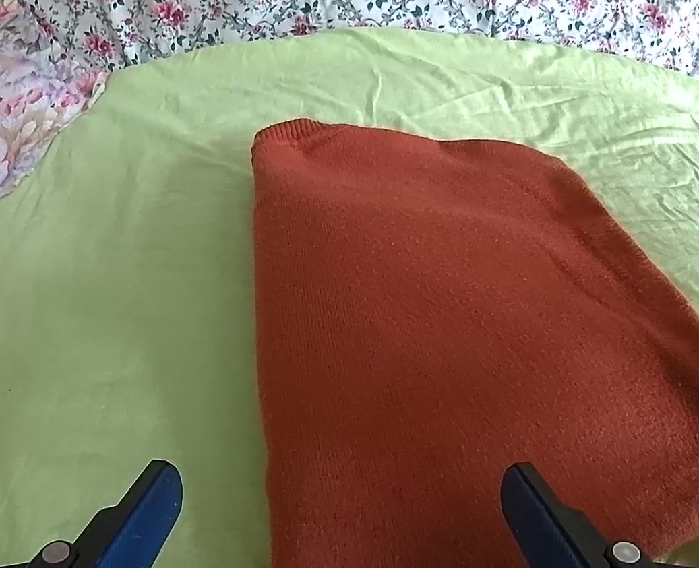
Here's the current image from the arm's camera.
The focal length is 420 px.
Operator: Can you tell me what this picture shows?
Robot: A rust-colored knit garment lies on a light green sheet, with floral fabric at the back and two dark gripper fingers at the bottom edge.
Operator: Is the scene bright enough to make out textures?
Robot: Yes, the light is soft and bright enough to show the fabric textures, though the image is slightly soft.
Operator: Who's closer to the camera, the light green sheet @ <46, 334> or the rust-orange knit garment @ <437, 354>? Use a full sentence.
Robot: Comparing the light green sheet @ <46, 334> with the rust-orange knit garment @ <437, 354>, the nearer to the camera is the rust-orange knit garment.
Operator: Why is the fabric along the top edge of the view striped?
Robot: It isn't striped; it's floral.
